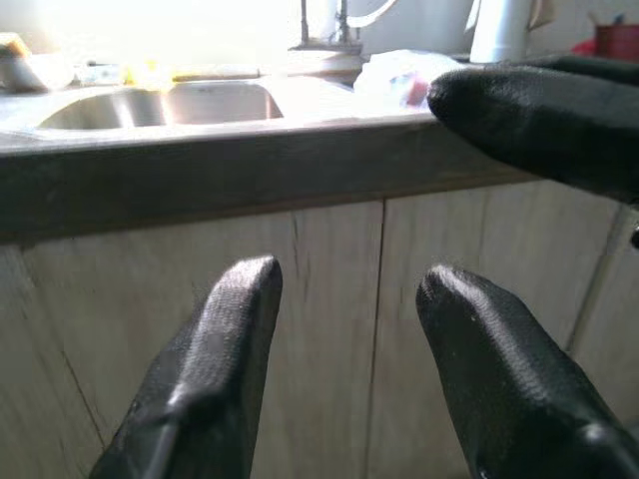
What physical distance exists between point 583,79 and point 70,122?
66.6cm

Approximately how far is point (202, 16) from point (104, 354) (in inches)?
26.51

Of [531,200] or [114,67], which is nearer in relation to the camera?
[531,200]

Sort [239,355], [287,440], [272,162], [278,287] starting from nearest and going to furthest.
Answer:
[239,355] → [278,287] → [272,162] → [287,440]

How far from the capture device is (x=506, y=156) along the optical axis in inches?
4.98

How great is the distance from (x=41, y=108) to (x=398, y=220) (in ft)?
1.732

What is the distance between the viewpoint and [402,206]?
0.473 m

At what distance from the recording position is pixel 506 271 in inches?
22.75

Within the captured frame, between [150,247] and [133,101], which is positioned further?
[133,101]

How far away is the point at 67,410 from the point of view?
1.627 ft

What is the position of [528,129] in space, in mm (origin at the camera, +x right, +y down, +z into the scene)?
(58, -32, 116)

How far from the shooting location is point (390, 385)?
63.1 centimetres

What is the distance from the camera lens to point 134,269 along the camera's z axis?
1.399ft

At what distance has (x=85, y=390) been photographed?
0.488 meters

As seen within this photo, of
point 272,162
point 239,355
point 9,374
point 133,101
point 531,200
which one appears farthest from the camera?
point 133,101

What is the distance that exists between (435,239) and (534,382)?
0.467m

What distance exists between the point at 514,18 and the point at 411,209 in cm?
58.8

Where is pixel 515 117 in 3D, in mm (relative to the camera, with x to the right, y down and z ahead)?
(56, -36, 118)

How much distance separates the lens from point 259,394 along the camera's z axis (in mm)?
75

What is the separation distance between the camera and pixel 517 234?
1.795 feet

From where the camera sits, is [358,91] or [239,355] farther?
[358,91]

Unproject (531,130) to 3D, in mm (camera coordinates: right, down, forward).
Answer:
(59, -31, 116)

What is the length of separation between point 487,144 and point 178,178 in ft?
1.035
